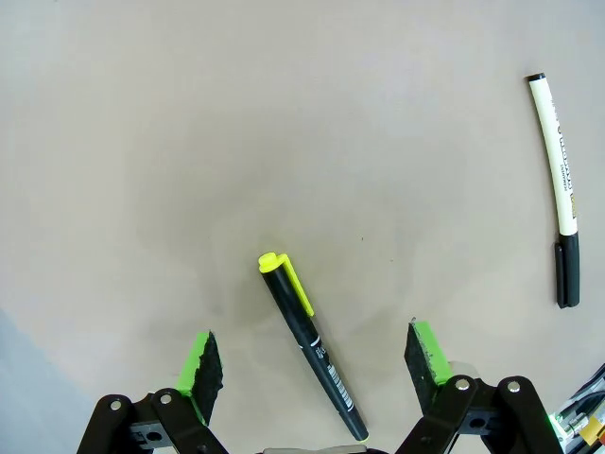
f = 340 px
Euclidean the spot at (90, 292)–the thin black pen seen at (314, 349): 124 millimetres
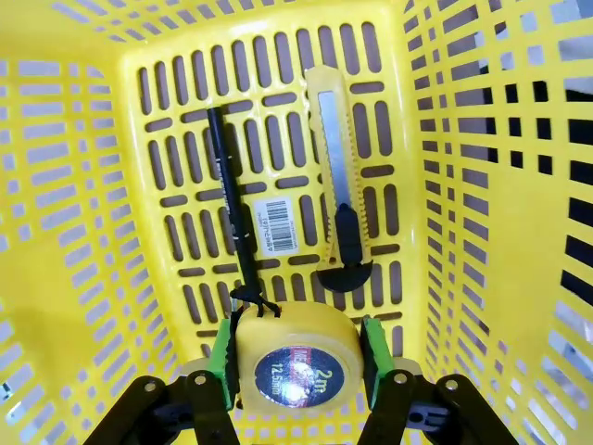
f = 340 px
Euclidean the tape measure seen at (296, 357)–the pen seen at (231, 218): 113 millimetres
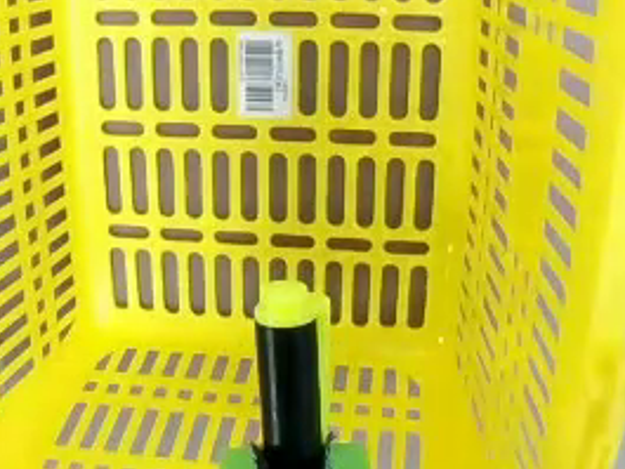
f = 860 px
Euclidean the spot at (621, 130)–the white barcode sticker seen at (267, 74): 213 millimetres
